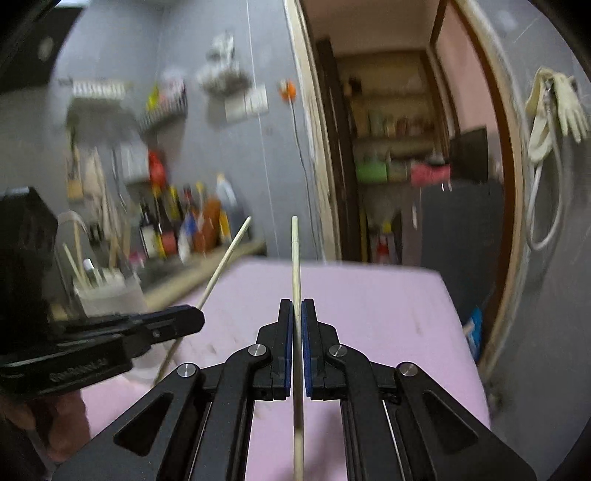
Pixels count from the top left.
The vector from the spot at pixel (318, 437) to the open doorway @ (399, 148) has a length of 195.6cm.
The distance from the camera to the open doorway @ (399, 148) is 160.5cm.
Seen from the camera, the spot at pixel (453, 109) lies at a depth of 114.1cm.
